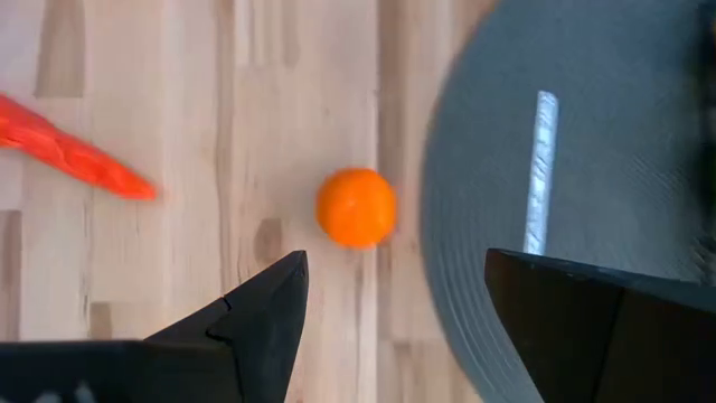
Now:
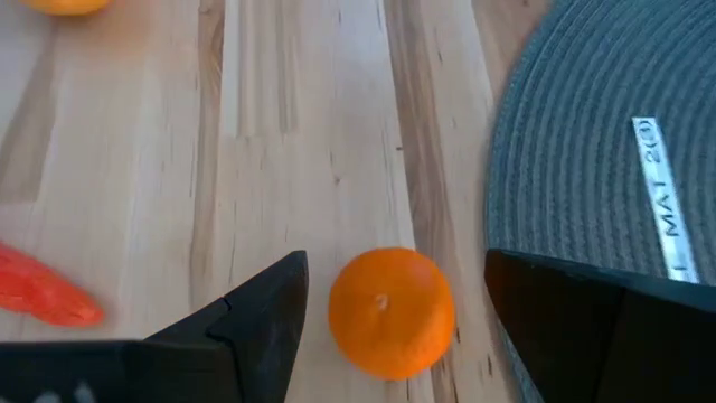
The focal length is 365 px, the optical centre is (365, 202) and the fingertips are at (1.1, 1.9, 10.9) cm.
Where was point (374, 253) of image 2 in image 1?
[348, 171]
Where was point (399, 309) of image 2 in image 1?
[361, 209]
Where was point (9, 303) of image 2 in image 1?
[87, 180]
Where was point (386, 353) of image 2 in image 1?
[350, 232]
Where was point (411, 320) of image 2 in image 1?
[367, 216]
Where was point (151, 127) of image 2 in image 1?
[175, 47]
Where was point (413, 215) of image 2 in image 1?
[378, 144]
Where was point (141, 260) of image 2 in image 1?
[177, 155]
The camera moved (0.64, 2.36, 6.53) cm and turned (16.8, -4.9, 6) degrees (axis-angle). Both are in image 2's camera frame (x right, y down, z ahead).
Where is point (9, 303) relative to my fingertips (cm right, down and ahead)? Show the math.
Match in image 1: (87, 180)
Lens distortion: small
Without the rotation = (87, 180) rotated by (-16.8, 4.9, -6) degrees = (129, 314)
Shift in x = 129 - 9 = 120 px
Pixels from centre = 129 - 365 = -236 px
Depth = (focal length * move right - pixels from centre * move ahead) / shift = (365 * 0.64 - (-236) * 6.53) / 120 = (233.6 - (-1541.08)) / 120 = 1774.68 / 120 = 14.8 cm
Right of the camera ≈ -14.6 cm
Down from the camera ≈ 4.2 cm
Offset = (right, down, depth) - fingertips = (-14.6, 4.2, 14.8) - (1.1, 1.9, 10.9) = (-15.7, 2.3, 3.9) cm
Would closing now pinch that exact spot? no
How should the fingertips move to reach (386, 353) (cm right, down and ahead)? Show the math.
Match in image 1: (350, 232)
Lens distortion: small
Without the rotation = (350, 232) rotated by (-16.8, 4.9, -6) degrees = (391, 346)
Shift in y = 346 - 353 = -7 px, too small to triangulate
Depth by eye ≈ 11.3 cm
Right of the camera = (x - centre x) * depth / focal length = (386 - 365) * 11.3 / 365 = 0.7 cm
Down from the camera = (y - centre y) * depth / focal length = (353 - 202) * 11.3 / 365 = 4.7 cm
Offset = (right, down, depth) - fingertips = (0.7, 4.7, 11.3) - (1.1, 1.9, 10.9) = (-0.4, 2.8, 0.4) cm
Would closing now pinch that exact spot? no
